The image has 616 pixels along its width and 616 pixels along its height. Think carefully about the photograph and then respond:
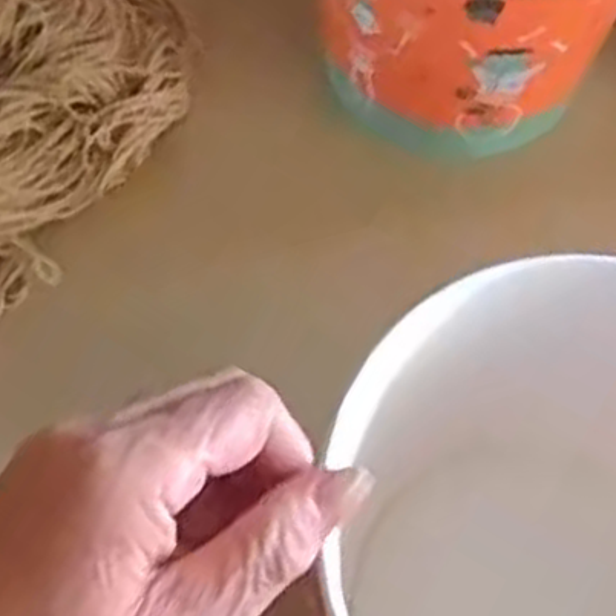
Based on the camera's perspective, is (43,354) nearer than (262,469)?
No

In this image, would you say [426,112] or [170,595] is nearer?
[170,595]

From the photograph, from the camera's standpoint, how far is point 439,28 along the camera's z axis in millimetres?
435

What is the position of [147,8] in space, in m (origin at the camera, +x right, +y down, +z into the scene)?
(-0.077, -0.144, 0.518)

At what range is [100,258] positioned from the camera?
480 mm

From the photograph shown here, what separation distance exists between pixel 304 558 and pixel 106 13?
31.1 centimetres

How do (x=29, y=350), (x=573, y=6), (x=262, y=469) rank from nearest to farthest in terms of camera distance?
(x=262, y=469)
(x=573, y=6)
(x=29, y=350)

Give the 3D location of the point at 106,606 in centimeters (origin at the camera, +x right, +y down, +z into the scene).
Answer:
(-4.7, 6.9, 26.2)

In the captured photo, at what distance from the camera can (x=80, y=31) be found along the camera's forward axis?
49.5 cm

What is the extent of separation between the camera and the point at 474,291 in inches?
13.30

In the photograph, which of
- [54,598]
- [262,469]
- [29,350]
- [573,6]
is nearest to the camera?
[54,598]

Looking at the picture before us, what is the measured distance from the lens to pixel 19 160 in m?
0.473

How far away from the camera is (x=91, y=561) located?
265mm

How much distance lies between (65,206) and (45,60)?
0.229ft

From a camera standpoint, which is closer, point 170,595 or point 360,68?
point 170,595

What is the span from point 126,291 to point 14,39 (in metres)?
0.129

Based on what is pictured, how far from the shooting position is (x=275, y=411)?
296 mm

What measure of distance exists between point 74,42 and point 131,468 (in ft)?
0.926

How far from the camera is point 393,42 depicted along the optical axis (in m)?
0.453

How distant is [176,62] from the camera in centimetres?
51.5

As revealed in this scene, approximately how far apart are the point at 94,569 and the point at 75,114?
271 mm

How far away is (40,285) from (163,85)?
110mm

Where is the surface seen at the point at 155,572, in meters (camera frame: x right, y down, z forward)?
(-0.037, 0.064, 0.276)
